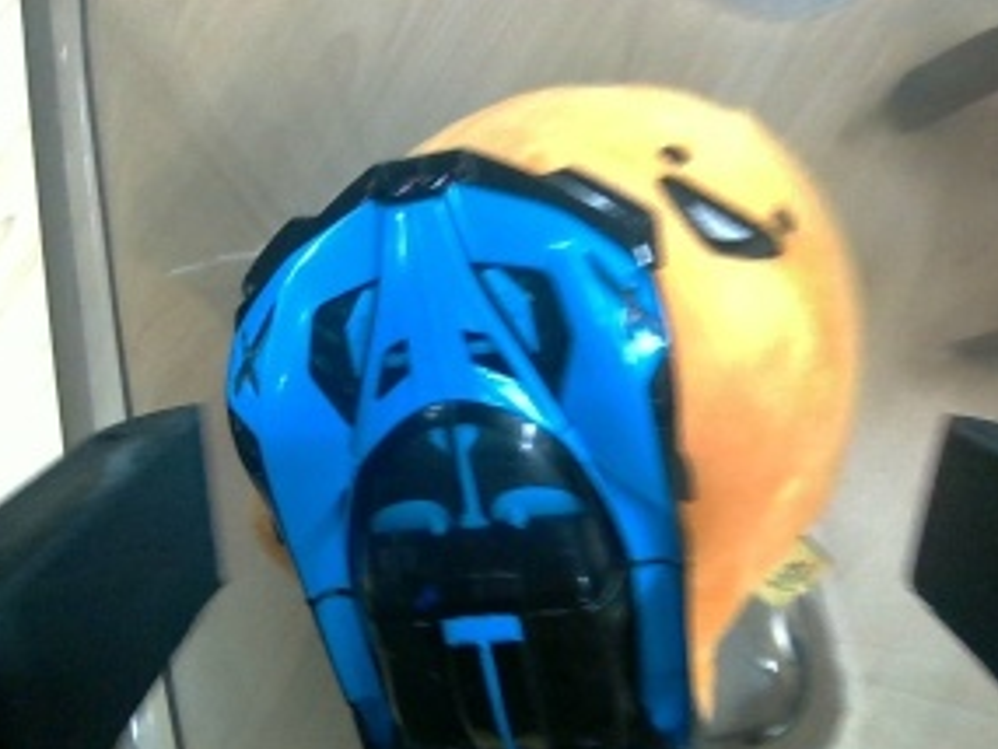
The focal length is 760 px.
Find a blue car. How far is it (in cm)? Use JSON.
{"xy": [449, 400], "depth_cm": 10.8}
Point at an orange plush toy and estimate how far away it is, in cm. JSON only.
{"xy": [754, 257], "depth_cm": 13.9}
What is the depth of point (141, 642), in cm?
7.6
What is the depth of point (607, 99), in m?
0.156
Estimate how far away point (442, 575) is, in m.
0.114
